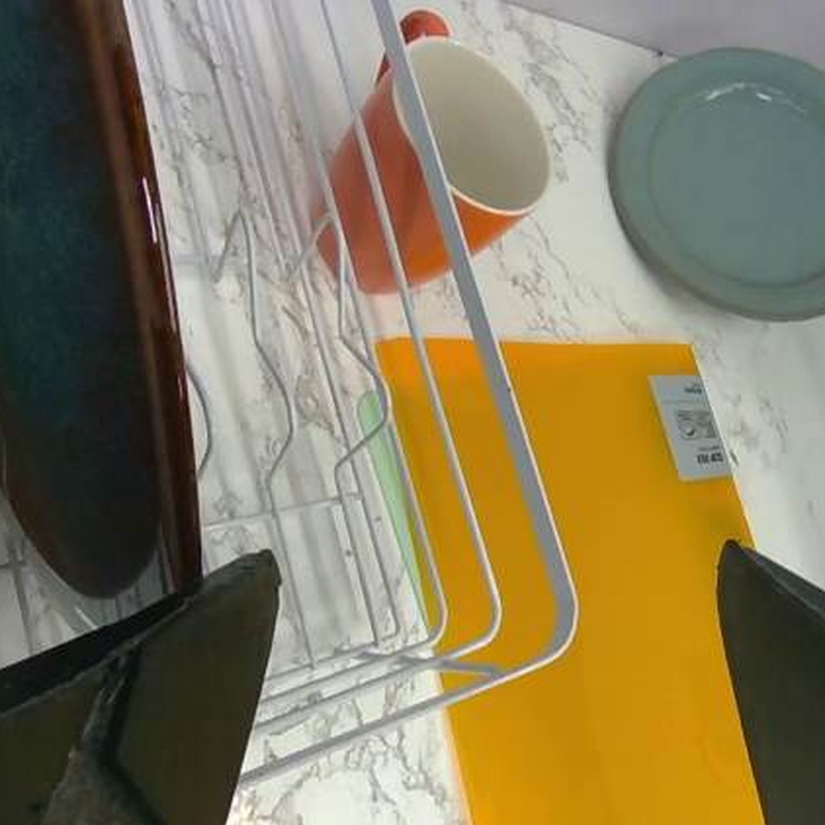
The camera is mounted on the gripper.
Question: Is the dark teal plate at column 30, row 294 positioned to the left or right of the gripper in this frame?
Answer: left

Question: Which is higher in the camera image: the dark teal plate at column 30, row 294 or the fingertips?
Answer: the dark teal plate at column 30, row 294

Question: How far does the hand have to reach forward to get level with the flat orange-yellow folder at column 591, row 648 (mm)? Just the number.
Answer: 105

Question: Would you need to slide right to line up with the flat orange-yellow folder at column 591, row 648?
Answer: yep

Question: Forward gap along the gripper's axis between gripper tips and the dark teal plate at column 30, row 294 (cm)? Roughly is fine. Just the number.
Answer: 2

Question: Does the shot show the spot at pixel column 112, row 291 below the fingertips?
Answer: nope

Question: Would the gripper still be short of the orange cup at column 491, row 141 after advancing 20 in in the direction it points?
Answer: nope

